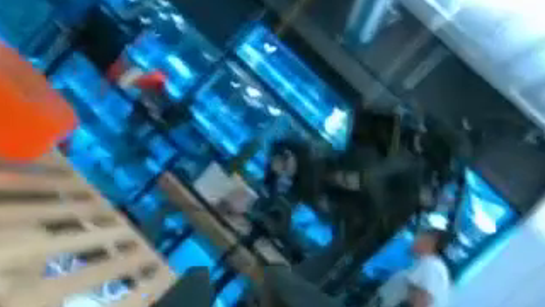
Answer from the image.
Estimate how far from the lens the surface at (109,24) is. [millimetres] Roughly 4620 millimetres
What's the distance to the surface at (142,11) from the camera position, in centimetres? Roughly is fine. Roughly 463 centimetres
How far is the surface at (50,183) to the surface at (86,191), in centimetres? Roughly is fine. Roughly 6 centimetres
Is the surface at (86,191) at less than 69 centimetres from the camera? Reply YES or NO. YES
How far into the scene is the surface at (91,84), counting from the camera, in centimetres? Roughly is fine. Roughly 460 centimetres
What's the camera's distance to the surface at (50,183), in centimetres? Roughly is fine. Roughly 41 centimetres
